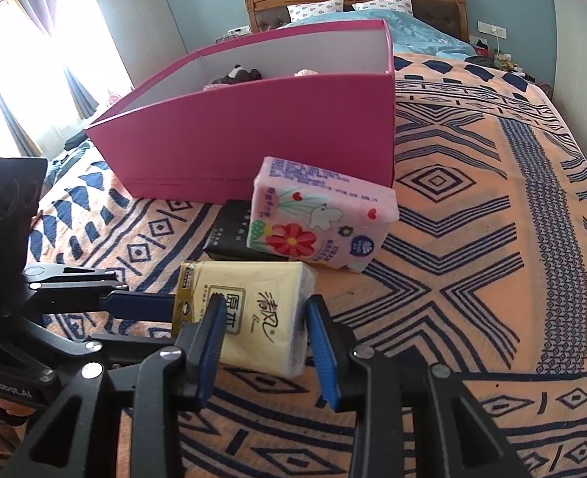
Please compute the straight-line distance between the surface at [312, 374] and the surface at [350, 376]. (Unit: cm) About 6.3 centimetres apart.
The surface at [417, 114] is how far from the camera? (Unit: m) Looks like 0.265 metres.
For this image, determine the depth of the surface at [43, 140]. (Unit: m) Roughly 1.424 metres.
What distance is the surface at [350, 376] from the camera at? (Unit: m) Roughly 0.073 metres from the viewpoint.
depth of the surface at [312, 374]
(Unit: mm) Somewhere near 129 millimetres.
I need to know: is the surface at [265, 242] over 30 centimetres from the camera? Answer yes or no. No
